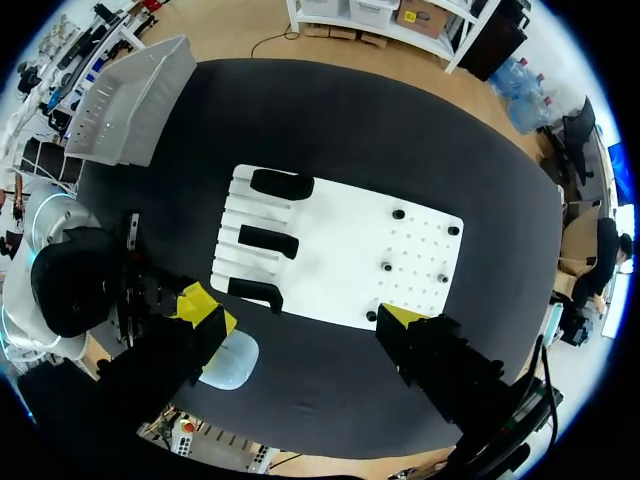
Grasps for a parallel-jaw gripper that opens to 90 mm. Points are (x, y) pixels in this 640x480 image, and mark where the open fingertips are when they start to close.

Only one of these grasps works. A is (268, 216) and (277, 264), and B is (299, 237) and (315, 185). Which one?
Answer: A

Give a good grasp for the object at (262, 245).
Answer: [[267, 258], [275, 220]]

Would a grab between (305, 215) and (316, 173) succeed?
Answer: Yes

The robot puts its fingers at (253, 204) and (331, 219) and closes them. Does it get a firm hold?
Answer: No

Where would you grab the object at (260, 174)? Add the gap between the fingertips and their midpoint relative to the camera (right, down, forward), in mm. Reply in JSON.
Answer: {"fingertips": [[277, 209], [290, 167]], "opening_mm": 48, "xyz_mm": [-26, -49, 226]}

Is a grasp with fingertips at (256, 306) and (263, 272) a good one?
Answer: Yes

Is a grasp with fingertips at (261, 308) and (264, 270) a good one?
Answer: Yes

